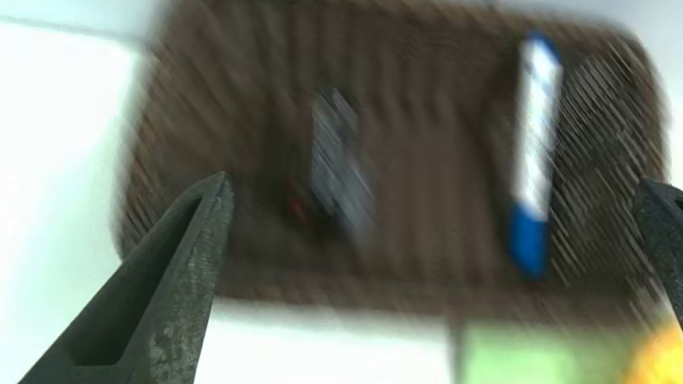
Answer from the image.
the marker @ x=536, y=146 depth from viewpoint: 35 cm
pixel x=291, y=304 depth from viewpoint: 28 cm
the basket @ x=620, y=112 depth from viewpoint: 34 cm
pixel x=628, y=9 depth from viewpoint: 33 cm
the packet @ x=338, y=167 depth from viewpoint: 40 cm
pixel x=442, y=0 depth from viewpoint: 35 cm
